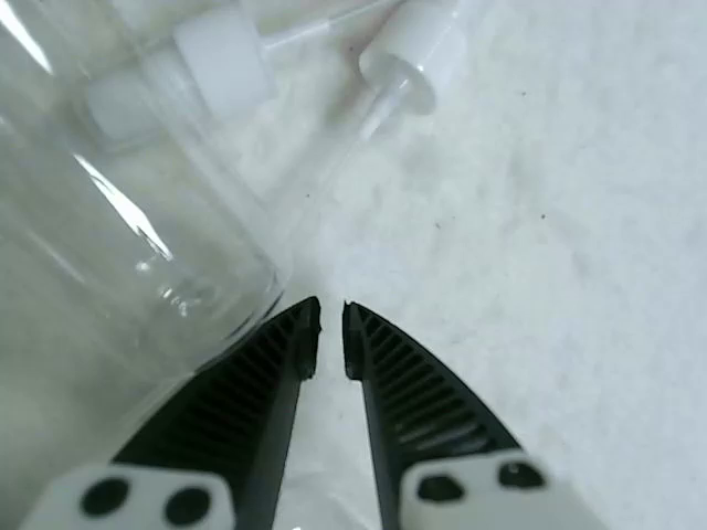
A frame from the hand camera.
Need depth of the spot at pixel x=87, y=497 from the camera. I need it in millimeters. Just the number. 73
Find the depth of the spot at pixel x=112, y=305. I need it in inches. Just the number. 5.5
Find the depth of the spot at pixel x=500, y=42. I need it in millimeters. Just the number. 171
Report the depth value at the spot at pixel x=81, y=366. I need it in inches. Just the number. 5.4
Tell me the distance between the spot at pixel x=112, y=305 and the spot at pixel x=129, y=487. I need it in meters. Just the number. 0.077
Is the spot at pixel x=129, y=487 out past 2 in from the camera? yes
